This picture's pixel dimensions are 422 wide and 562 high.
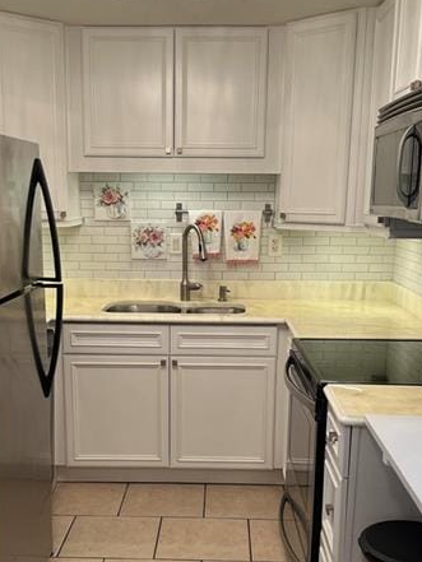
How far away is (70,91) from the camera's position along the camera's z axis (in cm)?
377

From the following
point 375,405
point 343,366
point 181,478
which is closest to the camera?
point 375,405

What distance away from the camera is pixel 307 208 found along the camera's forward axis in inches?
145

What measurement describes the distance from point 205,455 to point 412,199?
1.82m

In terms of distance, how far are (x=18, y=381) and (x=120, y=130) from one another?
181 centimetres

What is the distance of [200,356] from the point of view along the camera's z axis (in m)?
3.59

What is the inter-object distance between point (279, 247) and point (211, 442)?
1201mm

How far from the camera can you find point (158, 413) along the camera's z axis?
363 centimetres

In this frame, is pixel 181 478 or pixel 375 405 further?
pixel 181 478

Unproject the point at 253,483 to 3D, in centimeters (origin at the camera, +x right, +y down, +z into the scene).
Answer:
(23, 108, 376)

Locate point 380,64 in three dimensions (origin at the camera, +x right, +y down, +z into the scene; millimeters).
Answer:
(745, -945, 3311)

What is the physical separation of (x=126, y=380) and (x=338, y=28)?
195 centimetres

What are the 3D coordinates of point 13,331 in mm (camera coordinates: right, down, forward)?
(-642, 166, 2318)

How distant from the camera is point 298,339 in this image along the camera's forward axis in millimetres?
3089

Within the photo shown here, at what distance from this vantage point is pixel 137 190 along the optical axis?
4141 mm

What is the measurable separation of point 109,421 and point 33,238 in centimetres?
136

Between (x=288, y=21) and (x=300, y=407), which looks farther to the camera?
(x=288, y=21)

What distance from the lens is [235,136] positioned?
379cm

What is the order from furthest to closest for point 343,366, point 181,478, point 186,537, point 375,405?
point 181,478 → point 186,537 → point 343,366 → point 375,405

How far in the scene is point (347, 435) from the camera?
2.02 metres

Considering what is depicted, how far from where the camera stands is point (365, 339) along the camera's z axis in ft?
10.2

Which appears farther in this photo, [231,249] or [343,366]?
[231,249]

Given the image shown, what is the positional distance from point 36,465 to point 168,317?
120 cm
